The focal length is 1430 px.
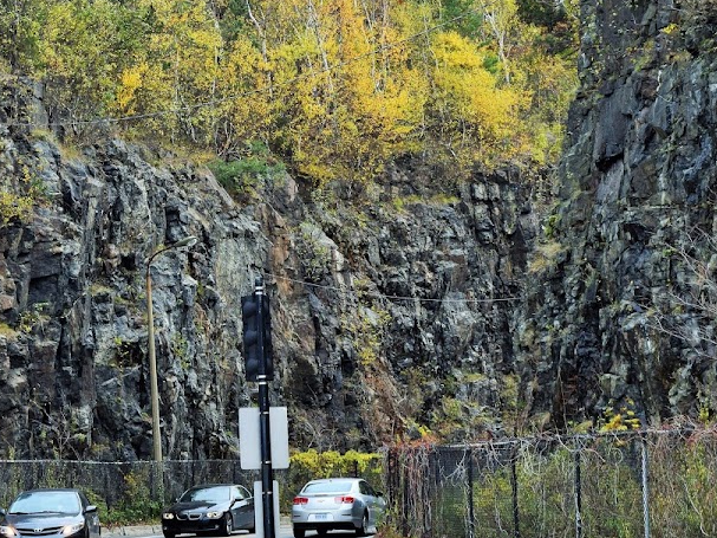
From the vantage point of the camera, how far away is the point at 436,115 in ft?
254

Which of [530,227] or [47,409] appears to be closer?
[47,409]

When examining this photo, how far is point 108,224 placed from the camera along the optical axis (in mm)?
51866

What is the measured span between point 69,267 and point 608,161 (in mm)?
18249

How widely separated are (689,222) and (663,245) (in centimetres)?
102

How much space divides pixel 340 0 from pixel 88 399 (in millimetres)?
34624

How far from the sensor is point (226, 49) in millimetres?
70963

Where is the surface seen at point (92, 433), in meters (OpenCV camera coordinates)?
(-9.17, 5.67, 49.28)

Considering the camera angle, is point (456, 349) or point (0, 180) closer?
point (0, 180)

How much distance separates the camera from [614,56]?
42.5 meters

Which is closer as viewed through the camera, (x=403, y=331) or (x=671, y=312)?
(x=671, y=312)

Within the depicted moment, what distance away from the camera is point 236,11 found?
246 ft

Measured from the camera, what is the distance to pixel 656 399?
35893mm

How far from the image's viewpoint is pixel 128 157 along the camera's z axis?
5449 centimetres

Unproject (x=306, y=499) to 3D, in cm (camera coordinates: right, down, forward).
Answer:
(-144, 635, 3970)

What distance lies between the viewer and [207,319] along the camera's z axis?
56350 millimetres

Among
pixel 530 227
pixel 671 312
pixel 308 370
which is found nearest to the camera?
pixel 671 312

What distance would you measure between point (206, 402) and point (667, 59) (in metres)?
24.2

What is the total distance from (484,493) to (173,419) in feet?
95.5

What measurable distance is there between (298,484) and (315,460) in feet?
7.54

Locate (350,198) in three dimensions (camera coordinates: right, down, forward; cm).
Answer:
(-42, -358, 7241)

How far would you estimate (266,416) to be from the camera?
15.1 metres

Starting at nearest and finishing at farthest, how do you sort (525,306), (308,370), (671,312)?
(671,312)
(525,306)
(308,370)
